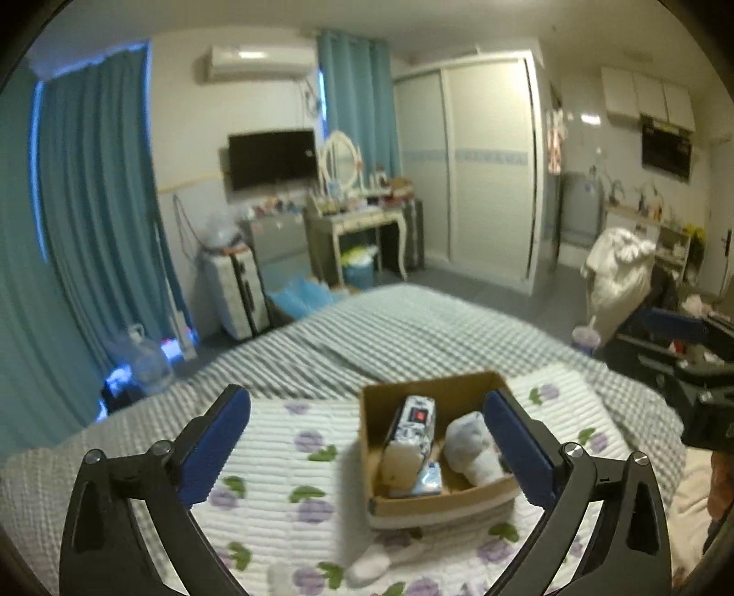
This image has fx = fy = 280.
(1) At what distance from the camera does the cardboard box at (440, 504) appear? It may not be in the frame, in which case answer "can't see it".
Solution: 0.24 m
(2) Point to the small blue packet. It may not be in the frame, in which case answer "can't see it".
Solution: (429, 479)
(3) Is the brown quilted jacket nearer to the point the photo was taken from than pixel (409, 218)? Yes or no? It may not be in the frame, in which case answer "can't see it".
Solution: can't see it
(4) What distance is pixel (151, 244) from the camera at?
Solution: 1.56 m
